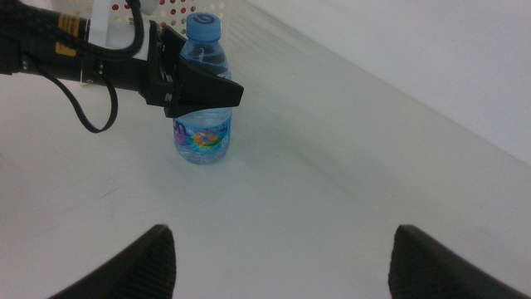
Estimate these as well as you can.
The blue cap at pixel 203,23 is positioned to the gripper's left.
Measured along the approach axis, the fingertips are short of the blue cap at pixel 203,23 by 25.7 centimetres.
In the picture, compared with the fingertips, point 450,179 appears higher.
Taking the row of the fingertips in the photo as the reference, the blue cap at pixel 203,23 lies above it.
